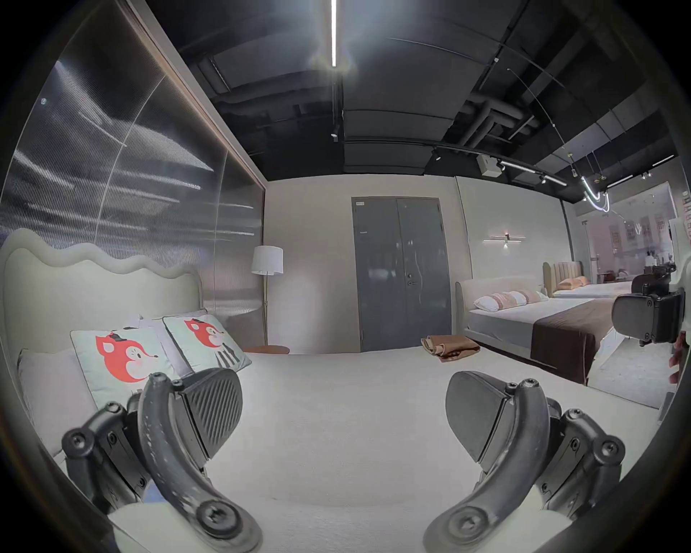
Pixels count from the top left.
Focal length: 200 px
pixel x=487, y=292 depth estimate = 266 cm
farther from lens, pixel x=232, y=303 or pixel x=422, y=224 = pixel x=422, y=224
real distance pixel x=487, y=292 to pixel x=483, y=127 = 282 cm
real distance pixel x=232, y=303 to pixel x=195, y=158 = 150 cm
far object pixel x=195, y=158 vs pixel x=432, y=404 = pixel x=195, y=158
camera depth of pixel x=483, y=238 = 299 cm
